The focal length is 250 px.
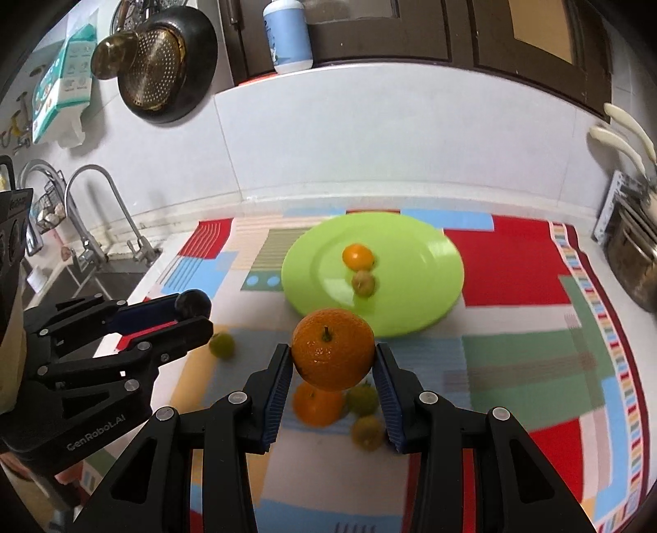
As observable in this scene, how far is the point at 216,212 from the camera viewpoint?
423mm

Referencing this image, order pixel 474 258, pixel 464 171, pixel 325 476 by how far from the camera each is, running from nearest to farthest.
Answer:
pixel 325 476 → pixel 474 258 → pixel 464 171

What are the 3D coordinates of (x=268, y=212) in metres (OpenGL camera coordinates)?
(-0.108, 0.118, -0.411)

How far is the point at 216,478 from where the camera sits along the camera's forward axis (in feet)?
0.135

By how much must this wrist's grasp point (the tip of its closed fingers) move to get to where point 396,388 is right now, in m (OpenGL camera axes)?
(0.021, -0.001, 0.048)

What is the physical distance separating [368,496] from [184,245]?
45.2cm

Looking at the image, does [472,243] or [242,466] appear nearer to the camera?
[242,466]

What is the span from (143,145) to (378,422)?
0.579 meters

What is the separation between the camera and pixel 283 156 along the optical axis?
0.352 m

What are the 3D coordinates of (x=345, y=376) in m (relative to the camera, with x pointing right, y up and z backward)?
(0.006, -0.039, -0.099)

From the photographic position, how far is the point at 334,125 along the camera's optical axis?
309 millimetres

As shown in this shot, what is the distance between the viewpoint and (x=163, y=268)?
0.378 meters

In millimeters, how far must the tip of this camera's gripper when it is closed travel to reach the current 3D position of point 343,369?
32

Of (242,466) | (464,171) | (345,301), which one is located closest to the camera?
(242,466)

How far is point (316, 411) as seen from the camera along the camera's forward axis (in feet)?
0.554

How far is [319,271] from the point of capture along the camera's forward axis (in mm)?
311

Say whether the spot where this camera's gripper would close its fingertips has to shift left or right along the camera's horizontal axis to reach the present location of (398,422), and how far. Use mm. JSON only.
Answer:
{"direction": "right", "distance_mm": 20}

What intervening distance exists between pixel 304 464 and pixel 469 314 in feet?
0.715

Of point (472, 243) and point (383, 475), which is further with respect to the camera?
point (472, 243)

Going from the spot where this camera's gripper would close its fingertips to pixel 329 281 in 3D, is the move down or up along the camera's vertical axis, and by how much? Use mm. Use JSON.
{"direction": "up", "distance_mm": 38}

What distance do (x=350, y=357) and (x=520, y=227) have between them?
1.276 feet

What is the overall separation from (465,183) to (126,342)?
1.794 ft

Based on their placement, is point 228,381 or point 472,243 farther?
point 472,243

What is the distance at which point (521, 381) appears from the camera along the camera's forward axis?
177 millimetres

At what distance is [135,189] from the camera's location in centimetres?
41.6

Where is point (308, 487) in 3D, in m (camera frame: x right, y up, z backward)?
(-0.018, -0.158, -0.146)
